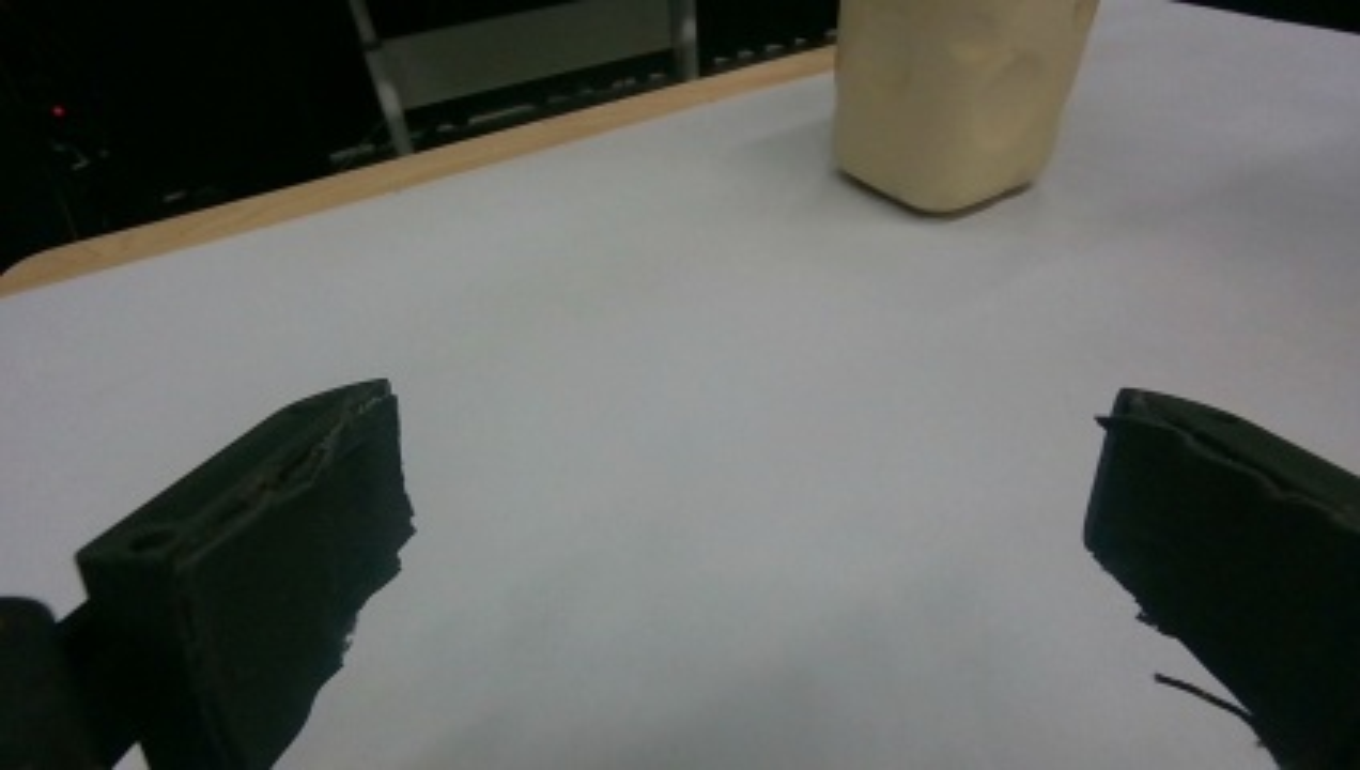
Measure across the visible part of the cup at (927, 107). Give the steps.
Actual size ~ 9.7 cm
Edge pixels: (835, 107), (1063, 107)
Apparent size = 1063 - 835 = 228 px
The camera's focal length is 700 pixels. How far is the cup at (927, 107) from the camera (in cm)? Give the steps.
Distance = focal length * actual size / apparent size = 700 * 9.7 / 228 = 29.8 cm
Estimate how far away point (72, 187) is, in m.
1.211
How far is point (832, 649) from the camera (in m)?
0.166
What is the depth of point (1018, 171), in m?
0.313
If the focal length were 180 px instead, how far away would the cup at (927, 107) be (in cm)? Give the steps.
Distance = focal length * actual size / apparent size = 180 * 9.7 / 228 = 7.7 cm
